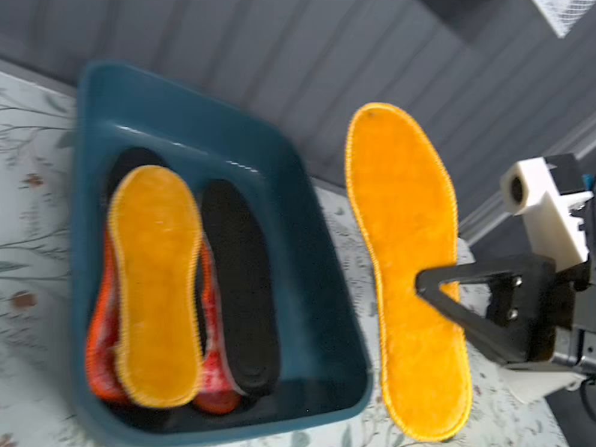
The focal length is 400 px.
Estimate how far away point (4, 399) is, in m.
0.258
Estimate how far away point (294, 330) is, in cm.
43.3
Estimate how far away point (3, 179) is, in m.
0.333
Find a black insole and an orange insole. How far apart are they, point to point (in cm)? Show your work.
Black insole: at (234, 233), depth ≈ 42.2 cm
Orange insole: at (402, 196), depth ≈ 29.4 cm
Gap across the image ≈ 15.5 cm
Depth gap = 42.2 - 29.4 = 12.8 cm
Total distance = sqrt(gap across the image^2 + depth gap^2) = sqrt(15.5^2 + 12.8^2) = 20.1 cm
